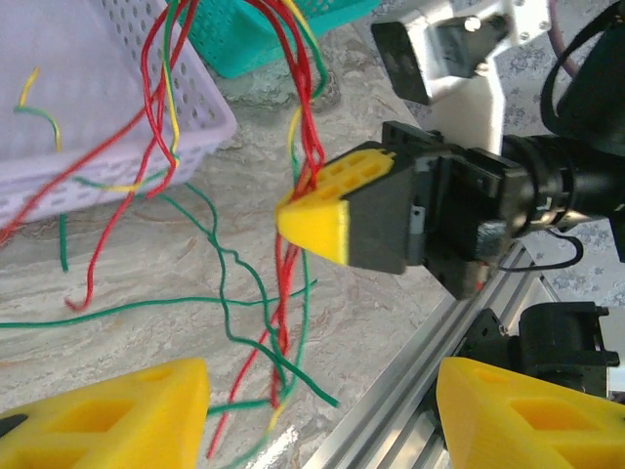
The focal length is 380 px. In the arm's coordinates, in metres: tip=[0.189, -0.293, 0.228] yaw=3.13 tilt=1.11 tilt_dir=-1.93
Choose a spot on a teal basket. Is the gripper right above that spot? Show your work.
Teal basket: pixel (230, 34)
Going straight down, the gripper lands at: (134, 434)
Offset right in the image ≈ -0.011 m, after correcting for the viewing angle (in raw pixels, the point is right of the landing spot)
Offset up in the image ≈ 0.327 m
Image right, in the arm's axes = (cos(yaw), sin(yaw)) = (cos(3.13), sin(3.13)) = (-1.000, 0.012)
Image up, in the arm's axes = (-sin(yaw), cos(yaw)) = (-0.012, -1.000)
Move = offset right * image right + offset up * image up = -0.011 * (-1.000, 0.012) + 0.327 * (-0.012, -1.000) = (0.007, -0.327) m
Goal = tip + move = (0.189, -0.293) + (0.007, -0.327) = (0.196, -0.620) m
Distance to move = sqrt(0.007^2 + (-0.327)^2) = 0.327 m
Lined up (within 0.02 m)? 0.327 >= 0.02, so no
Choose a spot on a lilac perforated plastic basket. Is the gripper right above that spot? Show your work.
Lilac perforated plastic basket: pixel (83, 43)
Going straight down, the gripper lands at: (134, 434)
Offset right in the image ≈ -0.119 m
Offset up in the image ≈ 0.298 m
Image right, in the arm's axes = (cos(yaw), sin(yaw)) = (cos(3.13), sin(3.13)) = (-1.000, 0.012)
Image up, in the arm's axes = (-sin(yaw), cos(yaw)) = (-0.012, -1.000)
Move = offset right * image right + offset up * image up = -0.119 * (-1.000, 0.012) + 0.298 * (-0.012, -1.000) = (0.115, -0.299) m
Goal = tip + move = (0.189, -0.293) + (0.115, -0.299) = (0.304, -0.592) m
Distance to move = sqrt(0.115^2 + (-0.299)^2) = 0.320 m
Lined up (within 0.02 m)? 0.320 >= 0.02, so no
